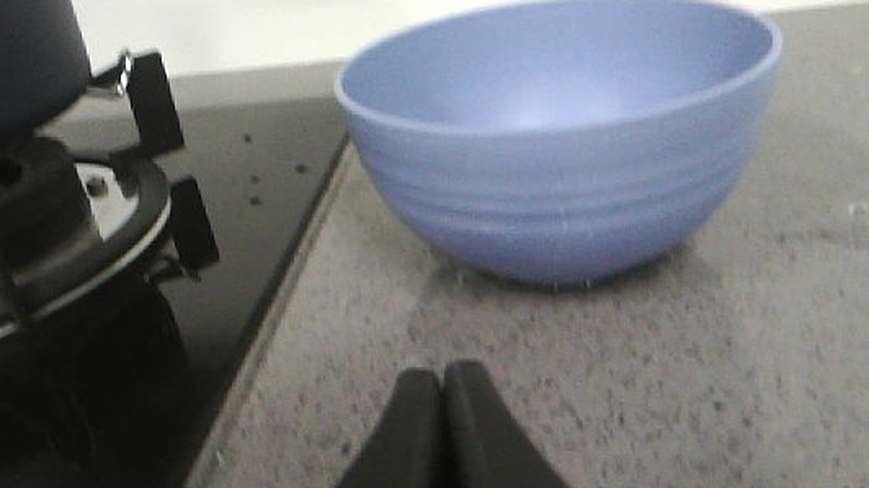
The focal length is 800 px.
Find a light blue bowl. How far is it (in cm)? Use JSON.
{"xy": [551, 141], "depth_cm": 21.1}
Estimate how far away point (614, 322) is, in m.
0.26
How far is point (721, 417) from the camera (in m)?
0.21
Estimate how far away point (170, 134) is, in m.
0.40
